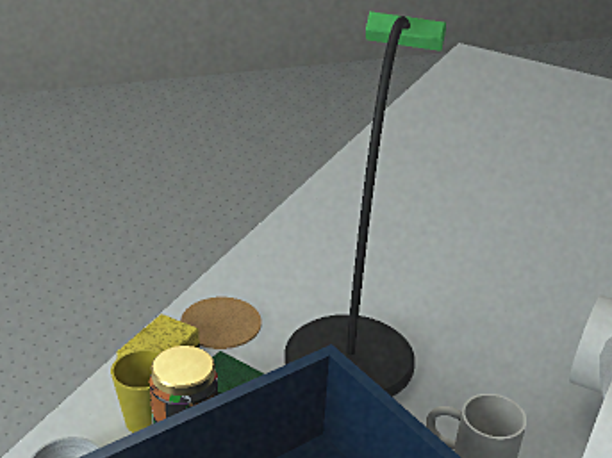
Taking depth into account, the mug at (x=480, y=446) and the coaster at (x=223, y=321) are 39.7 cm apart.
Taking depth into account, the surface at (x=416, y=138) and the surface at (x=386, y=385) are 69.1 cm apart.
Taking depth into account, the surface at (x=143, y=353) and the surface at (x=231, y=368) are 10.6 cm apart.
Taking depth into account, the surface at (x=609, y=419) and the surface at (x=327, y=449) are 44.2 cm apart.
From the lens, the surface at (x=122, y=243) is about 269.4 cm away.
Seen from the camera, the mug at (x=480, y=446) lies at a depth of 93.7 cm.
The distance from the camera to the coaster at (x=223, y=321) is 118.8 cm.
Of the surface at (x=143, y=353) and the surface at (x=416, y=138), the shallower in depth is the surface at (x=143, y=353).
